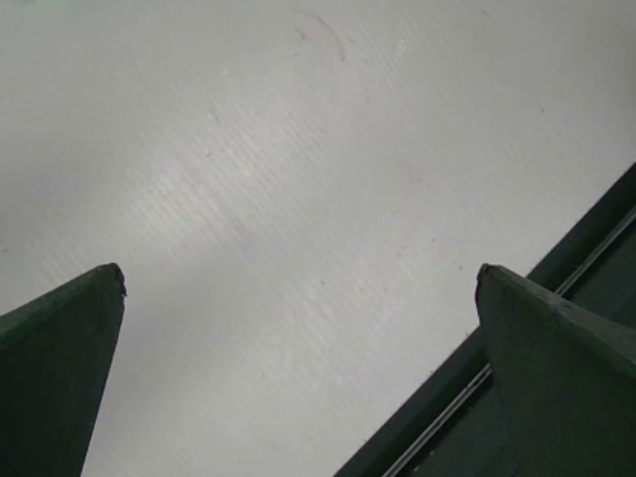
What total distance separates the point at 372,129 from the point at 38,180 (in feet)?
0.68

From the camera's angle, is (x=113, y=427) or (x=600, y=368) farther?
(x=113, y=427)

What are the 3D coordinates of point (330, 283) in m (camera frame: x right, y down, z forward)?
(0.008, 0.029, 0.388)

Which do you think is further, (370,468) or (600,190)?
(600,190)

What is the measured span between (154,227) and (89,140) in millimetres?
62

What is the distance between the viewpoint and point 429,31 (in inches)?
16.12

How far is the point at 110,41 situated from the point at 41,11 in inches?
1.56

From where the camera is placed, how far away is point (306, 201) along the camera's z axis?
15.02 inches

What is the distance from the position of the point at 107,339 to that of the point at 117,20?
10.26 inches

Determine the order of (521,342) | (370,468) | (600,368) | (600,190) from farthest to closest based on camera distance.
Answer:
(600,190) > (370,468) > (521,342) > (600,368)

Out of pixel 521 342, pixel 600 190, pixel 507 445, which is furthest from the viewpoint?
pixel 600 190

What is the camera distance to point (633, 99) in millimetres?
474

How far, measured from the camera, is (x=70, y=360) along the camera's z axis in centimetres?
11.6

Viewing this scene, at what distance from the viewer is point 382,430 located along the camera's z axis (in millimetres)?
404

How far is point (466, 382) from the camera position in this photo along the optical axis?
0.43 metres

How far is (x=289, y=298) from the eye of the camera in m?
0.38

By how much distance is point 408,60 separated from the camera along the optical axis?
0.40 m

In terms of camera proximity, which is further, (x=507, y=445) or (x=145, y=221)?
(x=507, y=445)

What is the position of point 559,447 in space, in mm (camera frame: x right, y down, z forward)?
(42, 36, 105)

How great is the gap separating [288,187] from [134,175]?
94 mm

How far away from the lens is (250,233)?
1.211ft

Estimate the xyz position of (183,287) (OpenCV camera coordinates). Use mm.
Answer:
(-80, 29, 356)
